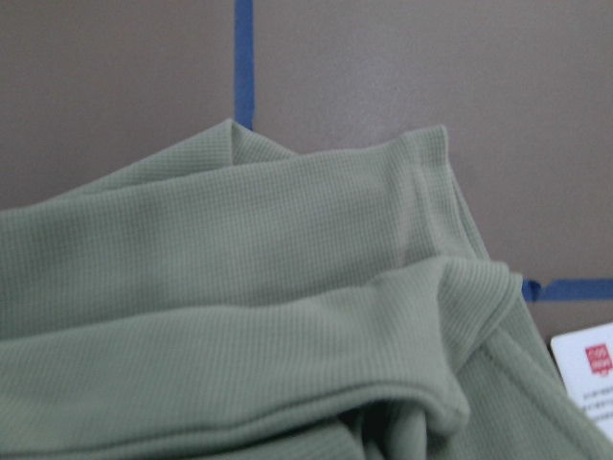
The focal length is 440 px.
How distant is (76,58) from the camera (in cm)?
21.7

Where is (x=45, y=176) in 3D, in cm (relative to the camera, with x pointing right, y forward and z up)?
(-11.3, 19.0, 2.2)

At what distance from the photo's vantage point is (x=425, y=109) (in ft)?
0.757

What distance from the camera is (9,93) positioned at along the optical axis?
205 mm

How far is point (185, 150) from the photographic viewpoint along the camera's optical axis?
200mm

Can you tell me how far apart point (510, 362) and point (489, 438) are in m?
0.031

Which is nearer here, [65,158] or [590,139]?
[65,158]

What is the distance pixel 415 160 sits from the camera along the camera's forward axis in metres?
0.212

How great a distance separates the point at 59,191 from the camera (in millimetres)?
188

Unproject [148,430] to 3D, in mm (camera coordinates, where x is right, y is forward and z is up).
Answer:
(-54, 152, -69)

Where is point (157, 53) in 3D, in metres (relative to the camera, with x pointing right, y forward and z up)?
(-0.076, 0.224, 0.089)

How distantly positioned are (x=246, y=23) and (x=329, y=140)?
0.083 meters

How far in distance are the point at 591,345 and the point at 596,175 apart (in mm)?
89

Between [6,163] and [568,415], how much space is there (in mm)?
254

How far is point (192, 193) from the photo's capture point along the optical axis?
0.629 ft

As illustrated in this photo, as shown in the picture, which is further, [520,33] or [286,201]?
[520,33]

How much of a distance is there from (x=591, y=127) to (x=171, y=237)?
0.735 ft

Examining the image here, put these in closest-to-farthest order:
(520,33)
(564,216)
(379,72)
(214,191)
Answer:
(214,191)
(564,216)
(379,72)
(520,33)

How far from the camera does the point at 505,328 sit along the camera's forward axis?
0.188 metres

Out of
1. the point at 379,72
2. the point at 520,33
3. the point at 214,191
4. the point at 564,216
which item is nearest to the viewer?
the point at 214,191

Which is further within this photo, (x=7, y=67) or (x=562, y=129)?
(x=562, y=129)

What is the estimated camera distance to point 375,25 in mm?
249

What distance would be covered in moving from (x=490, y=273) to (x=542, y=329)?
0.121ft
